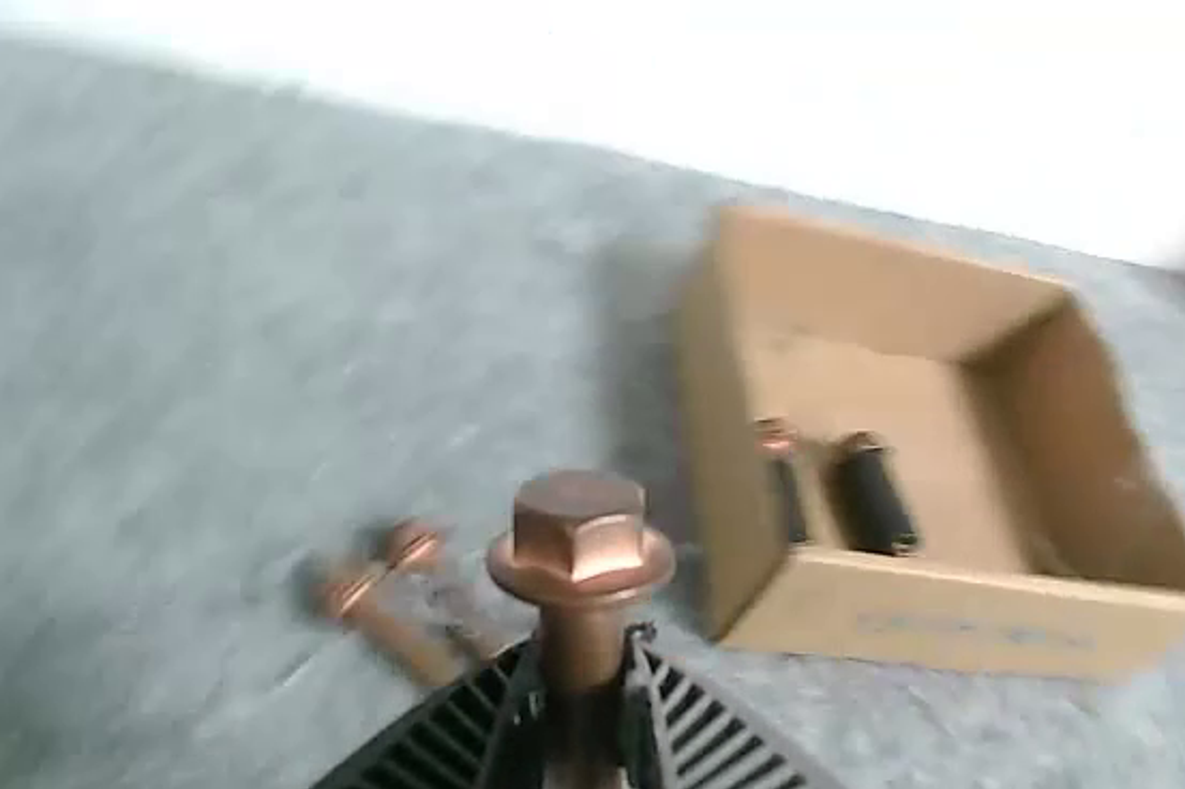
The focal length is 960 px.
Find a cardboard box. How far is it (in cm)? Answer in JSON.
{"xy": [976, 386], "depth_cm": 41.7}
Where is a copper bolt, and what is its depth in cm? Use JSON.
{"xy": [581, 556], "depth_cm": 10.8}
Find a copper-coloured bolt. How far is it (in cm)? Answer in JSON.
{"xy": [348, 588], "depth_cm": 25.4}
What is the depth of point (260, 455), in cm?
28.7
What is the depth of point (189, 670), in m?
0.243
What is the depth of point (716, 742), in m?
0.100
